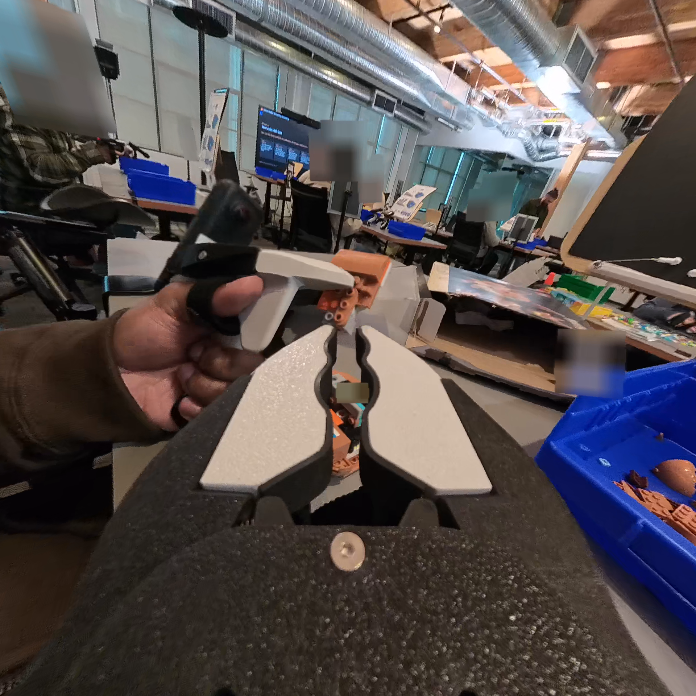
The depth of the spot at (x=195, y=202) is 168.1 centimeters.
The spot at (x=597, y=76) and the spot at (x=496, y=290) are 613.1 centimeters apart.
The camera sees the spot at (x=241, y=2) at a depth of 379.3 centimeters.
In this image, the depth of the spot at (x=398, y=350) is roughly 11.0 centimeters.
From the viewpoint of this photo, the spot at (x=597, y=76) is 413.6 centimeters away.
